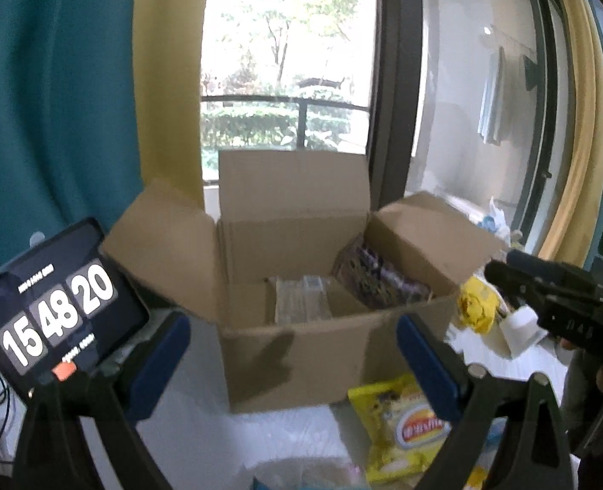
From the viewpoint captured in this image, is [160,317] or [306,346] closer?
[306,346]

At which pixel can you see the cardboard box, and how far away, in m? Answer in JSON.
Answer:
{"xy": [293, 309], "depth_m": 0.367}

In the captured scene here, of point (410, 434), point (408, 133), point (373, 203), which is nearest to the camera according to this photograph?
point (410, 434)

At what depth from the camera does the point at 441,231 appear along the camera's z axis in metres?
0.352

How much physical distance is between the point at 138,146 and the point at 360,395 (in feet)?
1.244

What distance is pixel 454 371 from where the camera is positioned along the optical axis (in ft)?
0.214

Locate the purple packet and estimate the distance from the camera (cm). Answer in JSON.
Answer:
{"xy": [379, 275], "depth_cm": 38.0}

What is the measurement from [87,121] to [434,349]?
0.349 m

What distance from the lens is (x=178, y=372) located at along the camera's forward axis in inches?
10.73

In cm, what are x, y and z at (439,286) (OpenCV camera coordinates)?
(17.7, 5.3, 29.7)

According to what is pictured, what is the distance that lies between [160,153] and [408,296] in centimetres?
38.2

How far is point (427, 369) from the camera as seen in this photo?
7.7cm

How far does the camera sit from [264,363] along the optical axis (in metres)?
0.202

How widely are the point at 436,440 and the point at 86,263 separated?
0.438 metres

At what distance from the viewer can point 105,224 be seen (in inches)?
10.89

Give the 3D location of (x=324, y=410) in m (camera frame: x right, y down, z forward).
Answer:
(0.028, 0.191, 0.257)

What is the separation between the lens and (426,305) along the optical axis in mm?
244

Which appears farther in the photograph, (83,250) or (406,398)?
(83,250)

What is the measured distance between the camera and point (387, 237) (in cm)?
41.0
